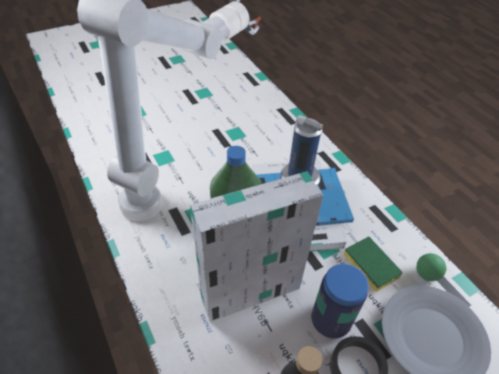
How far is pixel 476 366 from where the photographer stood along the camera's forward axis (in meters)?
0.722

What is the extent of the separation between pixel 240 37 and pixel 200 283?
2375 mm

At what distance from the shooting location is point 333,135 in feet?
7.055

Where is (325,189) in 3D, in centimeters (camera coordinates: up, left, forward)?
(-0.6, -17.5, 95.5)

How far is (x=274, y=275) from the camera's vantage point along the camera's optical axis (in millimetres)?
740

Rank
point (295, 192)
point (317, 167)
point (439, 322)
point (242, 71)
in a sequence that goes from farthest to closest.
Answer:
point (242, 71), point (317, 167), point (439, 322), point (295, 192)

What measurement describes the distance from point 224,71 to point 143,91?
0.267 metres

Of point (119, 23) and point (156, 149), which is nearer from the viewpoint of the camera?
point (119, 23)

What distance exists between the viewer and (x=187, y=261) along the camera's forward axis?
2.826 ft

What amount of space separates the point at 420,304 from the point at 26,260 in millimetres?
701

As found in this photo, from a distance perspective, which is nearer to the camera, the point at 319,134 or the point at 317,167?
the point at 319,134

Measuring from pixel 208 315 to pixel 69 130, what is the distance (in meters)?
0.671

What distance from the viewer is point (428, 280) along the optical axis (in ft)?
2.710

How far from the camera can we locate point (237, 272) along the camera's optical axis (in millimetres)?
679

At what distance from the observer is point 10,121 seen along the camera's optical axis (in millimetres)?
1106

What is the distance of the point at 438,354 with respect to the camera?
2.442 ft

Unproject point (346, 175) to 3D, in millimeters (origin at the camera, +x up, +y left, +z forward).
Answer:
(28, -243, 1041)
